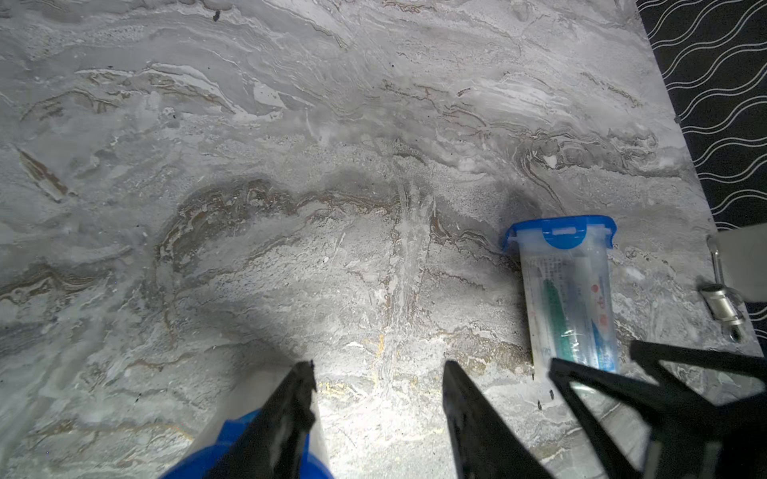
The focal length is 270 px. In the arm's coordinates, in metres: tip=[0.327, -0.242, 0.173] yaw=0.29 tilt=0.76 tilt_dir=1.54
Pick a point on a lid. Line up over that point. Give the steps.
Lid: at (563, 230)
Where the gripper would land: (327, 328)
Gap right in the image ≈ 0.210 m
Gap up in the image ≈ 0.084 m
Image right, in the arm's axes = (cos(yaw), sin(yaw)) = (cos(0.29), sin(0.29)) = (0.958, 0.286)
Image up, in the arm's axes = (-sin(yaw), cos(yaw)) = (-0.286, 0.958)
Move = gap right · image right + gap up · image up = 0.210 · (0.958, 0.286) + 0.084 · (-0.286, 0.958) = (0.177, 0.141) m
Goal = tip + move = (0.327, -0.242) + (0.177, 0.141) = (0.504, -0.101) m
Distance to move = √(0.177² + 0.141²) = 0.226 m
Already lined up (within 0.02 m)? 0.226 ≥ 0.02, so no
